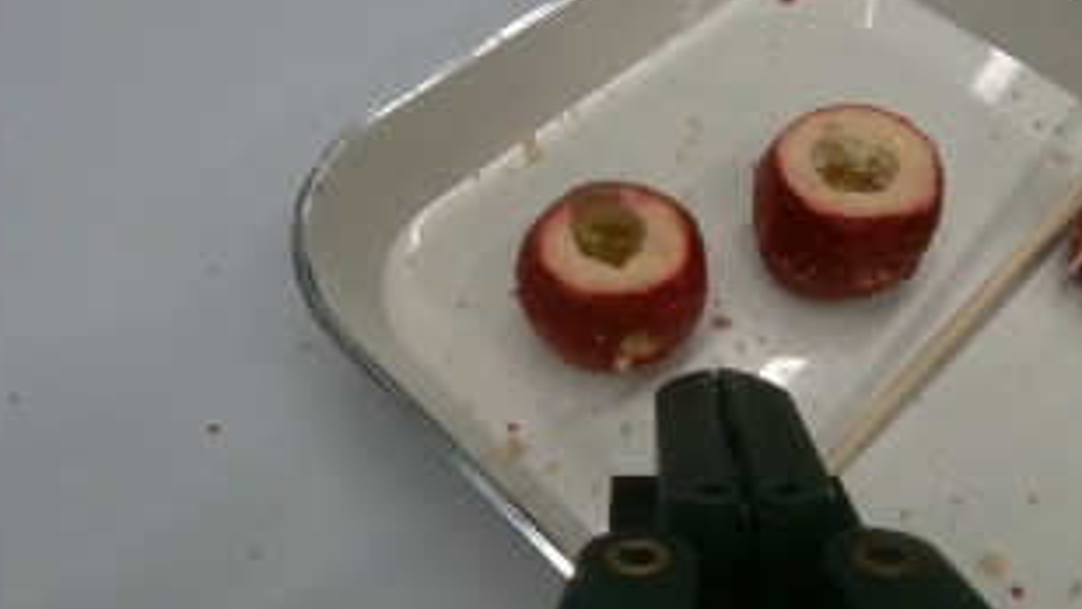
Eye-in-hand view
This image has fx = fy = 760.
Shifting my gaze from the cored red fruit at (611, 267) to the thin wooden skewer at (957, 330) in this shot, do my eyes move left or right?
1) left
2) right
2
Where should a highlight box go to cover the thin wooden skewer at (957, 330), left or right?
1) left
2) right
2
